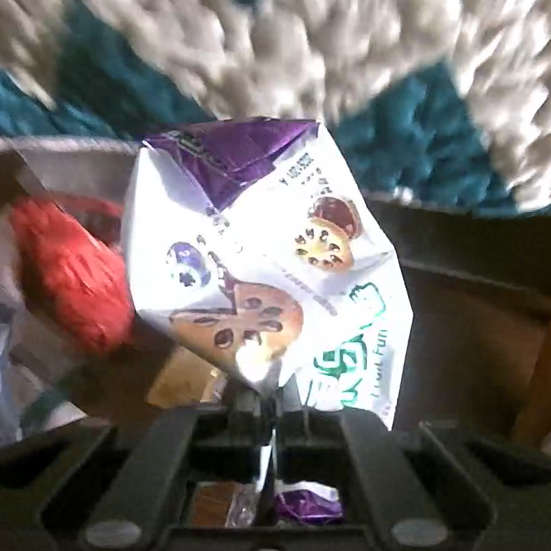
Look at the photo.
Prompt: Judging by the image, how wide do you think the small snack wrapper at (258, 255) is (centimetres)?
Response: About 8.1 cm

